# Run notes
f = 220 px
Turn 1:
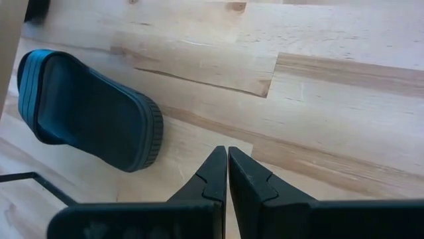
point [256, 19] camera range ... 20.8 cm
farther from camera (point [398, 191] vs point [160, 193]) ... point [160, 193]
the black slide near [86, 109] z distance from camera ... 25.3 cm
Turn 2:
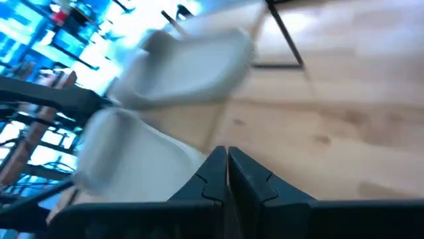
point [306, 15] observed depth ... 40.8 cm
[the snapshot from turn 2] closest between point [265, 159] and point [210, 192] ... point [210, 192]
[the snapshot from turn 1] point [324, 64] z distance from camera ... 18.1 cm
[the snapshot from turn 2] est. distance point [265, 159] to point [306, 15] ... 28.6 cm
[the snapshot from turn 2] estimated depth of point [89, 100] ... 54.5 cm
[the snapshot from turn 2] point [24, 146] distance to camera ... 135.8 cm
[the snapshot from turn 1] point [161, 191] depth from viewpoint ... 24.0 cm
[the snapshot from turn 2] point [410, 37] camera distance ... 28.6 cm
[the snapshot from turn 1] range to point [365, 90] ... 16.8 cm
